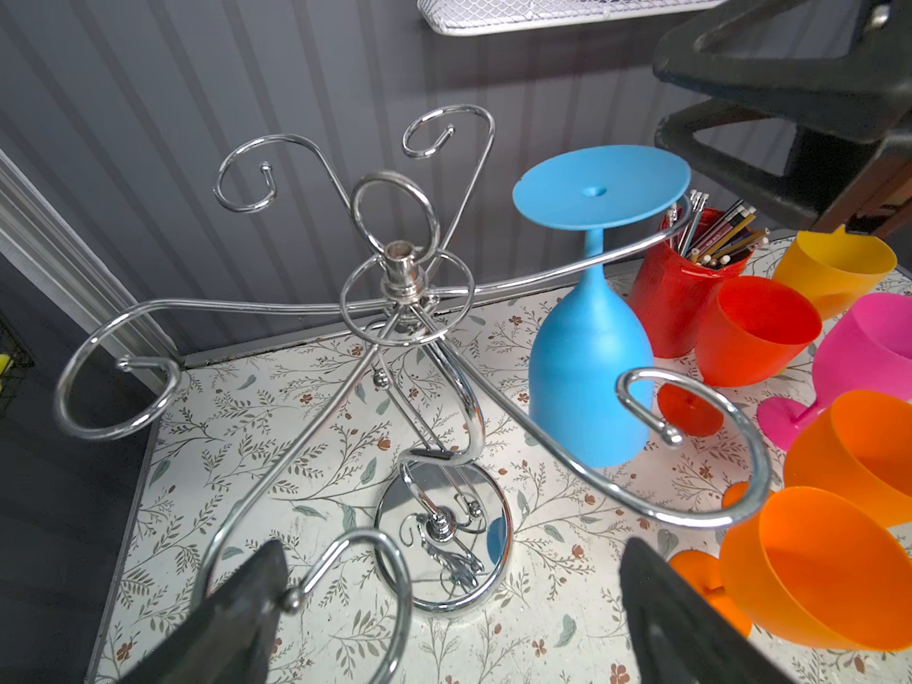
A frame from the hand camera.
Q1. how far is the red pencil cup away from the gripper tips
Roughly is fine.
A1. 448 mm

